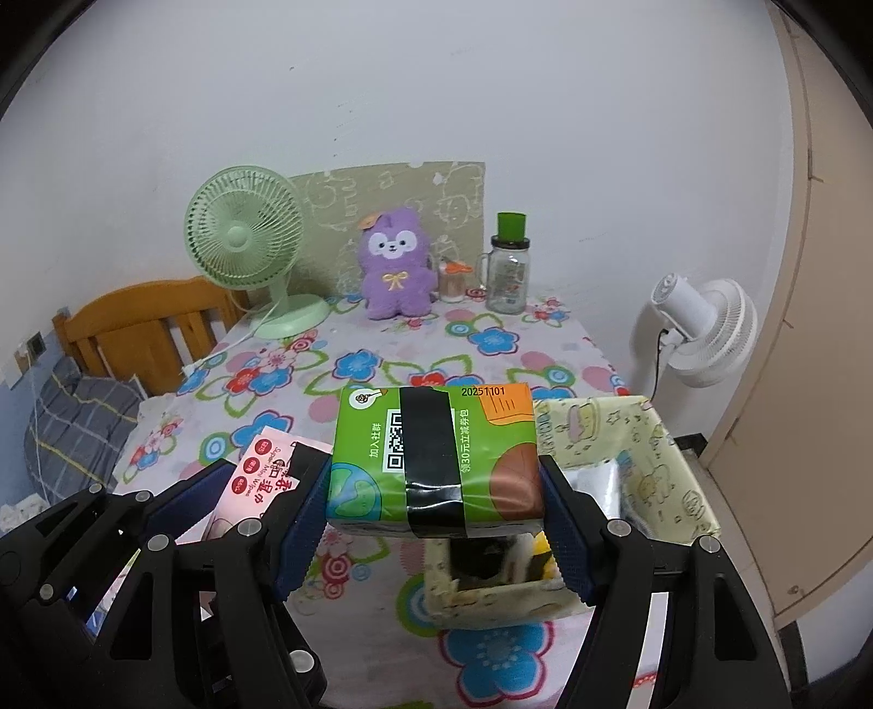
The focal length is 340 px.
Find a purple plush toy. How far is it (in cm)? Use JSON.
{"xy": [393, 270], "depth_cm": 58.3}
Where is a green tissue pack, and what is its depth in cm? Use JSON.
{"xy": [434, 455], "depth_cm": 10.7}
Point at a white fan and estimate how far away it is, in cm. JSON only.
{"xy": [703, 328], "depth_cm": 57.9}
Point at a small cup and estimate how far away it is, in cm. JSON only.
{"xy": [451, 283], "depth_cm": 64.1}
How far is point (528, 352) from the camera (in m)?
0.507
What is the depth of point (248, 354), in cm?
53.6
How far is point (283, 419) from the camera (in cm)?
39.9
